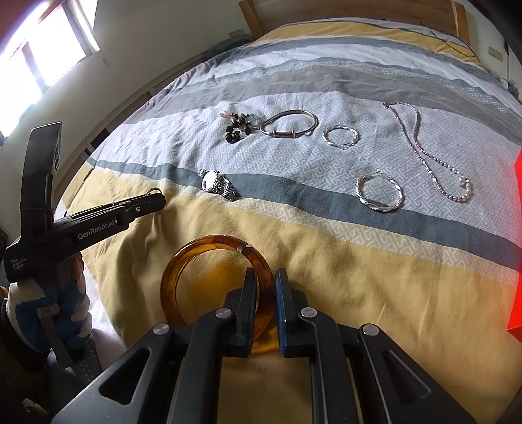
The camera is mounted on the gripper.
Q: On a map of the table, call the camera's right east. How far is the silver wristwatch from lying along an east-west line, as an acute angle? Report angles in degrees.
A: approx. 51 degrees
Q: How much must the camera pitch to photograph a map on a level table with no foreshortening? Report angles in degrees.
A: approx. 40 degrees
